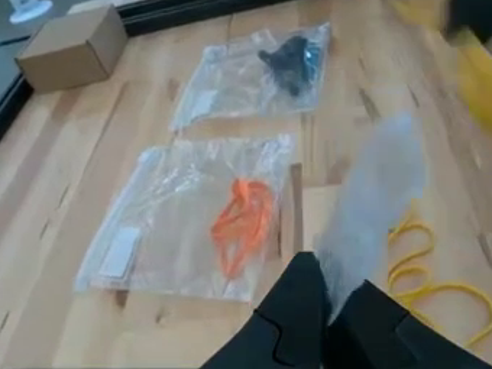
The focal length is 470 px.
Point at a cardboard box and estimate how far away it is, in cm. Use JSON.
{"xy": [67, 60], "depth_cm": 57.1}
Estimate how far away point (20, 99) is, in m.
0.594
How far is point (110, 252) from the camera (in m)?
0.374
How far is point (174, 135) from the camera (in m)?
0.470
